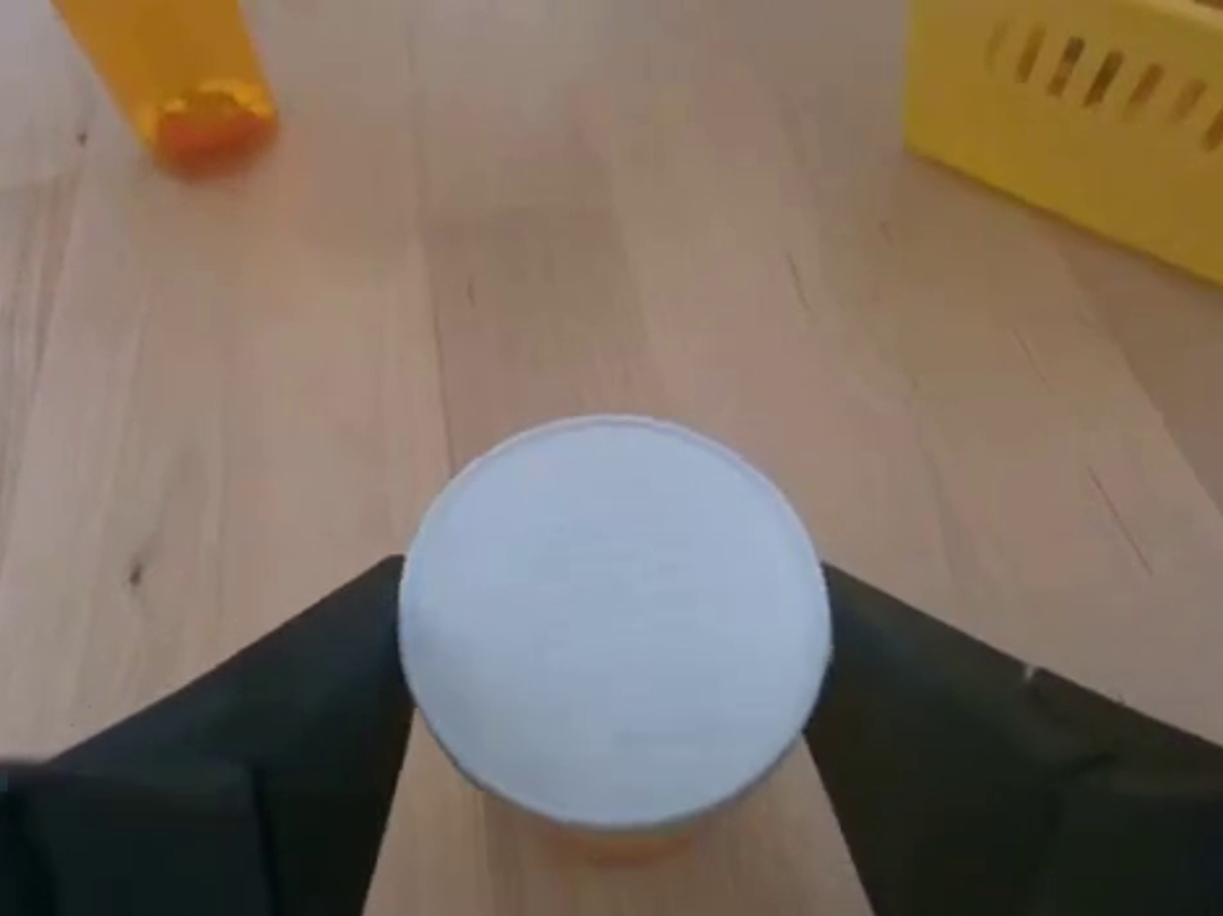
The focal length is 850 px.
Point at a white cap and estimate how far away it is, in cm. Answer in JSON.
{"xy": [618, 599], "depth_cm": 9.3}
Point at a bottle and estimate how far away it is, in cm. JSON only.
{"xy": [173, 53], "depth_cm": 20.3}
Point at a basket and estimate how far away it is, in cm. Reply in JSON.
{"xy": [1156, 115], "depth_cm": 15.6}
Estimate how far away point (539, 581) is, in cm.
9.5
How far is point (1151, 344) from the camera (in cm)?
17.7
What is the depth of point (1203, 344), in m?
0.17
